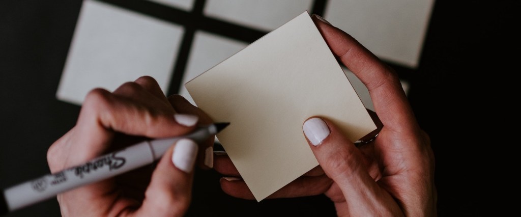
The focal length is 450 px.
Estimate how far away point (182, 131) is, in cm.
20.3
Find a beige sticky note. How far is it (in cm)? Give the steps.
Pixel: (279, 104)
Opposite edges: (233, 163), (324, 41)
Size in pixels = √((324 − 233)² + (163 − 41)²) = 152 px
Actual size ≈ 8.2 cm
Distance from the camera = focal length × actual size / size in pixels = 450 × 8.2 / 152 = 24.3 cm
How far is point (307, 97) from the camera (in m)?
0.244
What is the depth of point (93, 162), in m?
0.195
